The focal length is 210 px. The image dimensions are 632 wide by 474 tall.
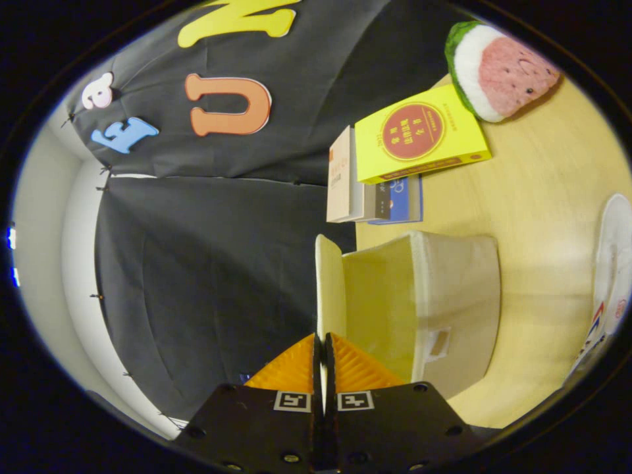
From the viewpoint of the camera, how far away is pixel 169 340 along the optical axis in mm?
865

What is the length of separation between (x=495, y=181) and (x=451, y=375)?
0.31 metres

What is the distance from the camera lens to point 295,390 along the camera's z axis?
0.225 feet

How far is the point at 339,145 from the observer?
1.841 ft

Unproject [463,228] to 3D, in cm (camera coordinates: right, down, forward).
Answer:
(24.6, -1.9, 29.4)

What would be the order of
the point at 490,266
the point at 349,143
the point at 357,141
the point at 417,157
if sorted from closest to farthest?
the point at 490,266, the point at 417,157, the point at 357,141, the point at 349,143

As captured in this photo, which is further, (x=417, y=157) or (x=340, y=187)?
(x=340, y=187)

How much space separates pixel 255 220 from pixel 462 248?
93.4 cm

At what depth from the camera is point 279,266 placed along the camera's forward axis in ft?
3.29

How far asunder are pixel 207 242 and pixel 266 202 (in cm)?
38.1

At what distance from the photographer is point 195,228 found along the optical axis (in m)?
0.97

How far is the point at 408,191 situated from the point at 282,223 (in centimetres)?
71.3

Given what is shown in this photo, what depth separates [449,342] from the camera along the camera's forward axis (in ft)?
0.50

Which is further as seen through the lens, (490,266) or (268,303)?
(268,303)

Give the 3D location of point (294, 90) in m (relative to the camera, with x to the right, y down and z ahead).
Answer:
(-0.070, -0.482, 0.462)

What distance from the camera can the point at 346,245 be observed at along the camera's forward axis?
102.4cm

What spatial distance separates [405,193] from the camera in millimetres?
395

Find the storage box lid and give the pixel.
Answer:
[329,289]
